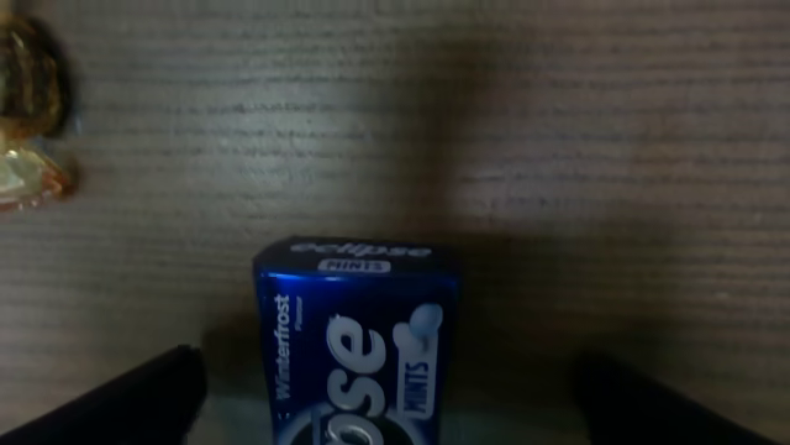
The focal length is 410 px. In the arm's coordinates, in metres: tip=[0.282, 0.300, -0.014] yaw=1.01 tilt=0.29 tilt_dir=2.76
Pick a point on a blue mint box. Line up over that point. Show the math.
Blue mint box: at (358, 328)
Going straight down, the gripper lands at: (394, 350)
Offset right in the picture ~ -0.006 m
Offset up in the picture ~ 0.017 m
Picture right, in the arm's axes = (cos(yaw), sin(yaw)) = (cos(1.01), sin(1.01)) = (0.532, 0.847)
Picture up, in the arm's axes = (-sin(yaw), cos(yaw)) = (-0.847, 0.532)
Move = offset right * picture right + offset up * picture up = -0.006 * (0.532, 0.847) + 0.017 * (-0.847, 0.532) = (-0.018, 0.004) m
Goal = tip + move = (0.282, 0.300) + (-0.018, 0.004) = (0.264, 0.304) m
Distance to move = sqrt((-0.018)**2 + 0.004**2) = 0.018 m
Lined up before moving (within 0.02 m)? 0.018 < 0.02, so yes
